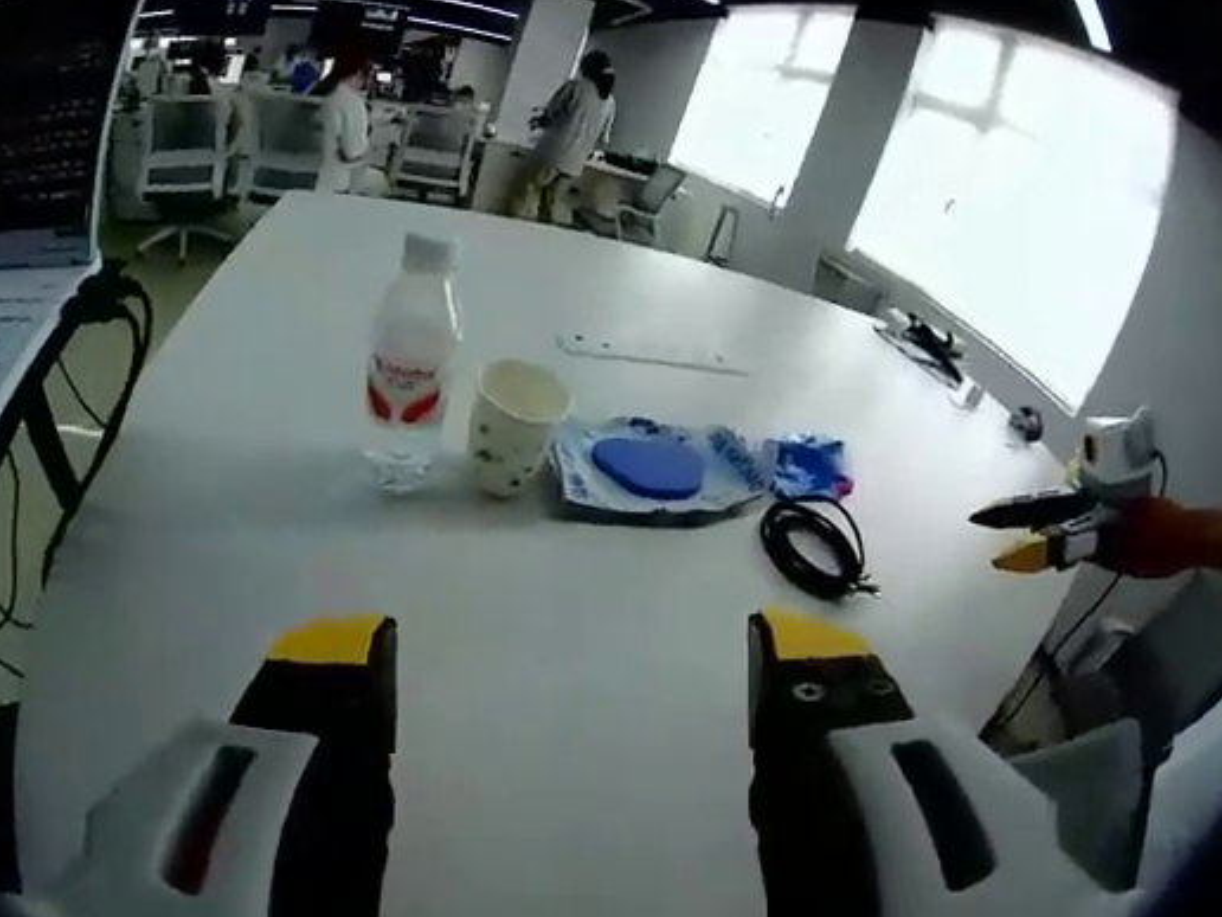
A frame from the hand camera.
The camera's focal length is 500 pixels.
(1) With pixel x growing to the right, is the x of the paper cup minus the x of the blue packet at (x=808, y=465) negative or positive?
Solution: negative
(2) Is it untrue that the paper cup is not left of the blue packet at (x=808, y=465)?
Solution: yes
(3) Starting at the camera, which would the arm touch after the longer straight move, the paper cup or the blue packet at (x=808, y=465)?
Solution: the blue packet
